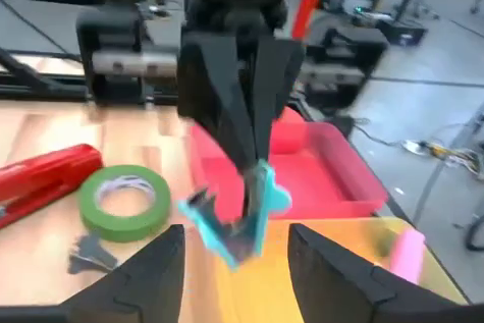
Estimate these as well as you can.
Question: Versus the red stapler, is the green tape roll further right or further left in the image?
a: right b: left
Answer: a

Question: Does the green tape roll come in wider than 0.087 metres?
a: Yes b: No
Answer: a

